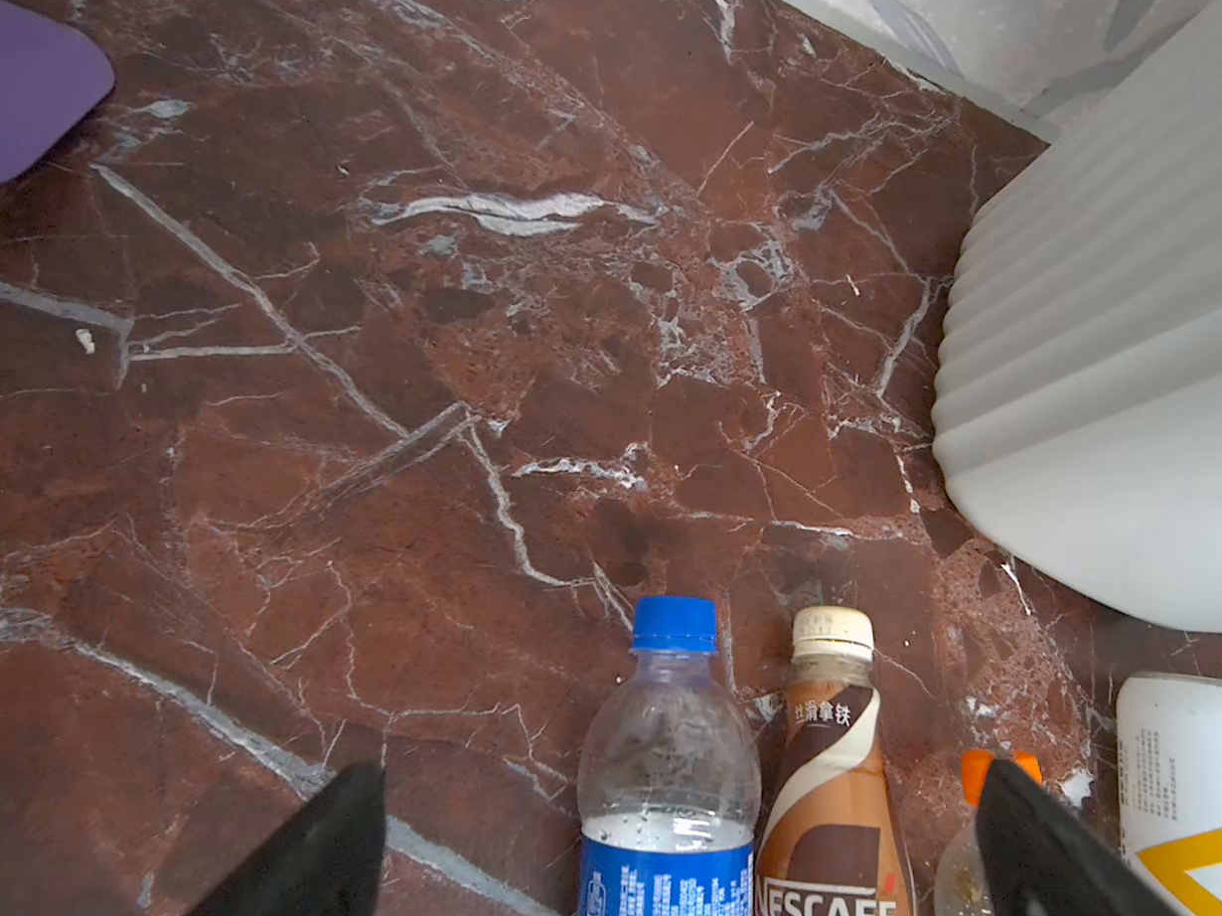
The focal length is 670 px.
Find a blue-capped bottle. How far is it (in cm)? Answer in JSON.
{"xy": [667, 769], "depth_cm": 20.7}
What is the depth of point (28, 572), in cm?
20.7
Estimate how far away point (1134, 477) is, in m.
0.238
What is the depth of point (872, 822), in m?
0.236
